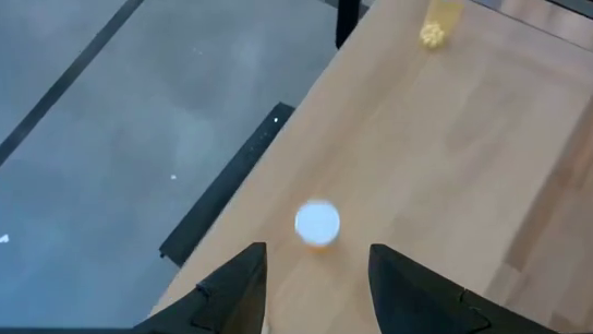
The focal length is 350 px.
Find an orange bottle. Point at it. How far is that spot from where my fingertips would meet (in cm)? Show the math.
Where the fingertips would meet: pixel (324, 261), depth ~ 11.0 cm
Orange bottle: pixel (317, 224), depth ~ 21.1 cm
Forward = object depth - fingertip depth = 21.1 - 11.0 = 10.1 cm
Right of the fingertips ~ 0.5 cm
Down from the fingertips ~ -0.4 cm
Straight-line distance = sqrt(forward**2 + right**2 + down**2) = sqrt(10.1**2 + 0.5**2 + (-0.4)**2) = 10.1 cm
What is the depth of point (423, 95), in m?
0.293
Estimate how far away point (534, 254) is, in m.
0.392
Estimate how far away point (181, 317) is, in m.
0.062
